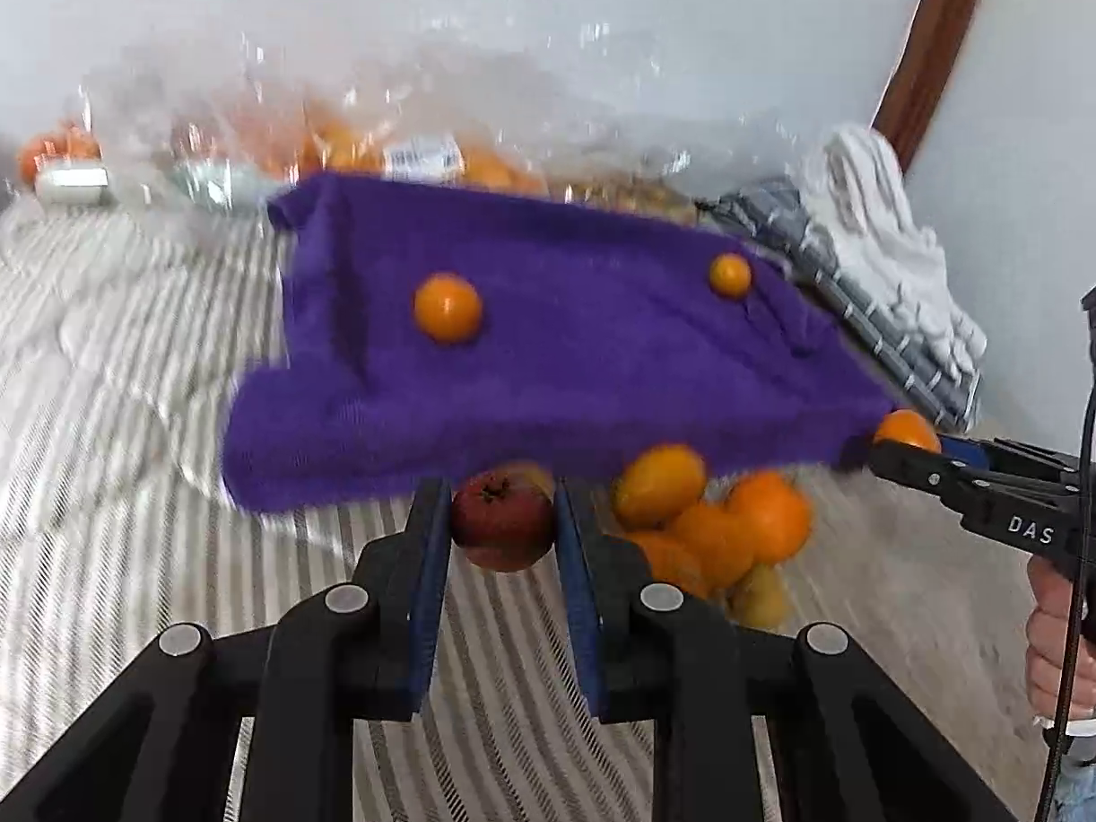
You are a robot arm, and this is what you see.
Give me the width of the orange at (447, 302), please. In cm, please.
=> 3.2 centimeters.
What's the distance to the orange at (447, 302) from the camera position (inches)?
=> 10.0 inches.
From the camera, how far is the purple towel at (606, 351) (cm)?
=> 29.8 centimeters.
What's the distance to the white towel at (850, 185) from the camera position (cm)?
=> 44.3 centimeters.
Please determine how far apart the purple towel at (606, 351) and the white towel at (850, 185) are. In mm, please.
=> 356 millimeters.
